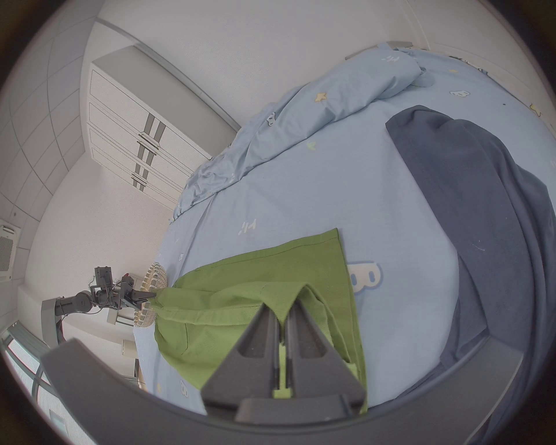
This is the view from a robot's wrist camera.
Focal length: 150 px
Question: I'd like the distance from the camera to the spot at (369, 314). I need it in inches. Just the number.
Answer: 4.5

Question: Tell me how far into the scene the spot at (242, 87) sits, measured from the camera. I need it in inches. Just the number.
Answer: 39.7

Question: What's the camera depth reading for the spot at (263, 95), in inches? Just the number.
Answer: 41.7

